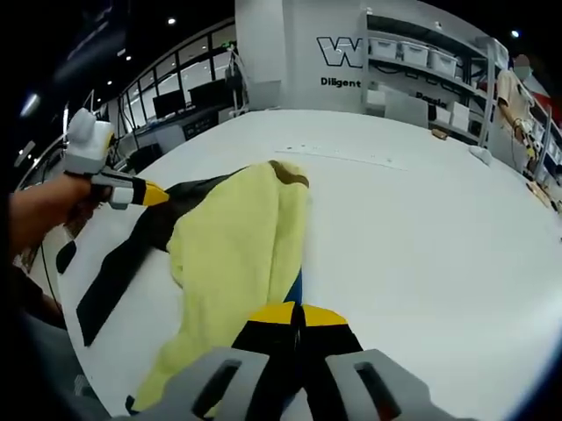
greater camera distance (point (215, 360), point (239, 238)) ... point (239, 238)
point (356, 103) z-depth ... 77.3 inches
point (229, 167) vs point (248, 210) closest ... point (248, 210)
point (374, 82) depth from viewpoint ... 58.4 inches
